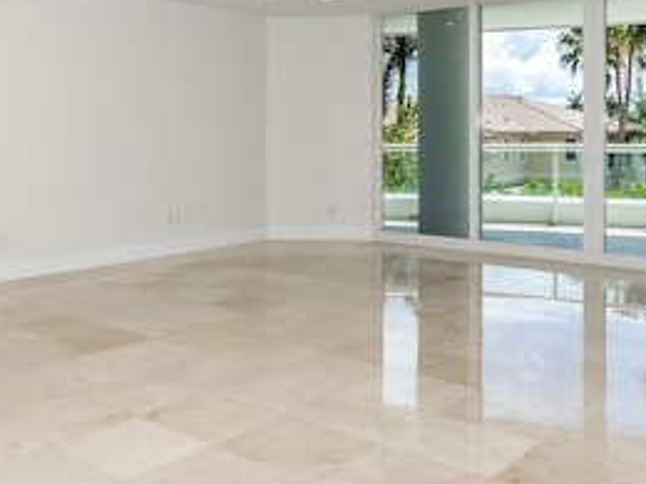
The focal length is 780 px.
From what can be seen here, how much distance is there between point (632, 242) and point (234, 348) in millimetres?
5735

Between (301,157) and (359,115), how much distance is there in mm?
934

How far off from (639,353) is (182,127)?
18.1 feet

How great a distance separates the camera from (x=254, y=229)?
407 inches

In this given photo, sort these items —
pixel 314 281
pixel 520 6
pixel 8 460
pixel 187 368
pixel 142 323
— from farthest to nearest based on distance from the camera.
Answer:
pixel 520 6 > pixel 314 281 > pixel 142 323 > pixel 187 368 > pixel 8 460

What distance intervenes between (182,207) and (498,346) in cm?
472

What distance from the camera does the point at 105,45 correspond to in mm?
8035

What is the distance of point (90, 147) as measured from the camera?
8.01 metres

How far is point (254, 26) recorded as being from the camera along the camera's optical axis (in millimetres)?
10012

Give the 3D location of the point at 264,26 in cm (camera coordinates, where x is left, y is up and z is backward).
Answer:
(79, 288, -1018)

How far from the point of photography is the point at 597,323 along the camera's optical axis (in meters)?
6.31

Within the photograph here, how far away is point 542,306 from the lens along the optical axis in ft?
22.6

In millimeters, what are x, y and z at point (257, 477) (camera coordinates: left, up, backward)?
(292, -971, -3376)

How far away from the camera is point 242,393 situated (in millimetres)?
4404

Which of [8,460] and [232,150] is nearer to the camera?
[8,460]

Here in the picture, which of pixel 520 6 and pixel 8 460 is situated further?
pixel 520 6

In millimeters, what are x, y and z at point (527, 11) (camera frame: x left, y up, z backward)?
(-2374, 2747, -9451)

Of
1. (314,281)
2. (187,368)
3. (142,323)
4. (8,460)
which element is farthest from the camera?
(314,281)

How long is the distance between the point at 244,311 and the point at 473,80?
4915 mm

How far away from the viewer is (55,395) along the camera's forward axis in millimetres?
4217

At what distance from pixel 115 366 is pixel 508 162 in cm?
641

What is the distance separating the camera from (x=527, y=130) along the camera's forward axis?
9733 millimetres
